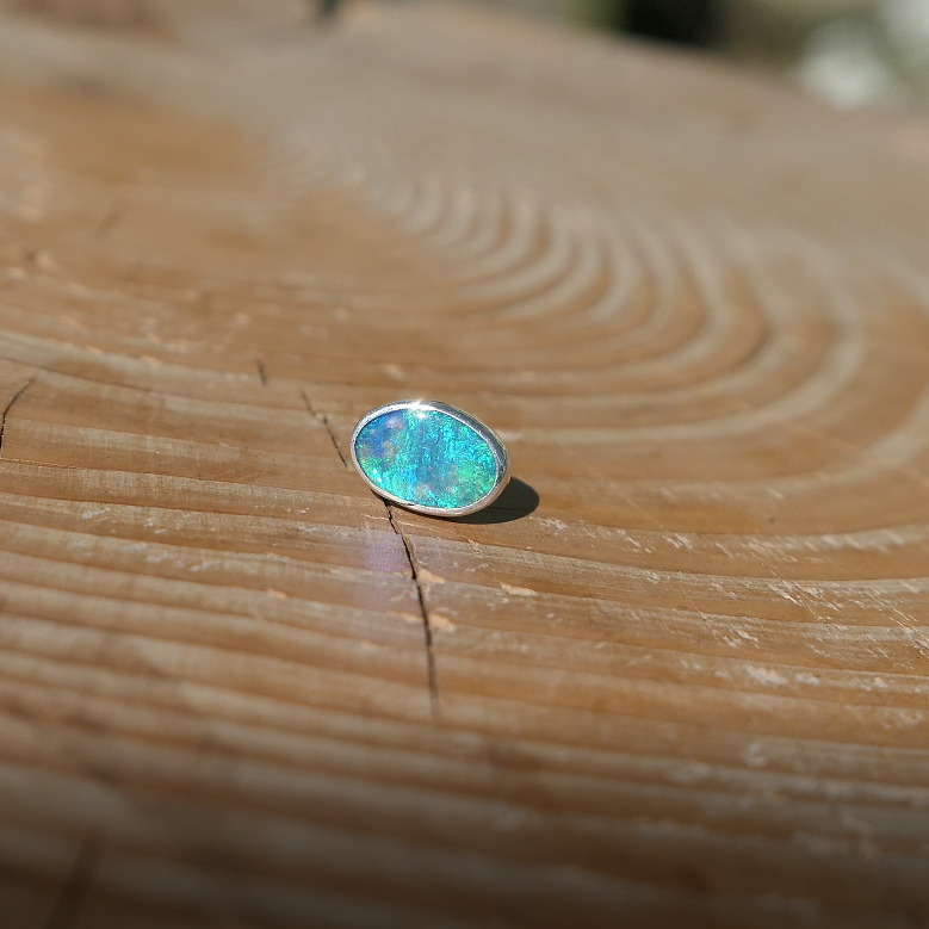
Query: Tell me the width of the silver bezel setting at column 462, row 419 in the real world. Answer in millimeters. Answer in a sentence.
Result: To grasp the silver bezel setting at column 462, row 419, the gripper must open about 7 mm.
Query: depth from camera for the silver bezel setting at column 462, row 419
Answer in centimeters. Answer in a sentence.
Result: The z-distance from the camera to the silver bezel setting at column 462, row 419 is 9.4 cm.
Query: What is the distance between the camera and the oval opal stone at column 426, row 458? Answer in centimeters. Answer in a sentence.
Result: The camera is separated from the oval opal stone at column 426, row 458 by 9.4 cm.
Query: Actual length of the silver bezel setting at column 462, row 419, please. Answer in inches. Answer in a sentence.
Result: The length of the silver bezel setting at column 462, row 419 is about 0.4 in.
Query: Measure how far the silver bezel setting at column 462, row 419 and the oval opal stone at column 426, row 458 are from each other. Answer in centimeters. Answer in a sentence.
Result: A straight line from the silver bezel setting at column 462, row 419 to the oval opal stone at column 426, row 458 would be 0.4 cm long.
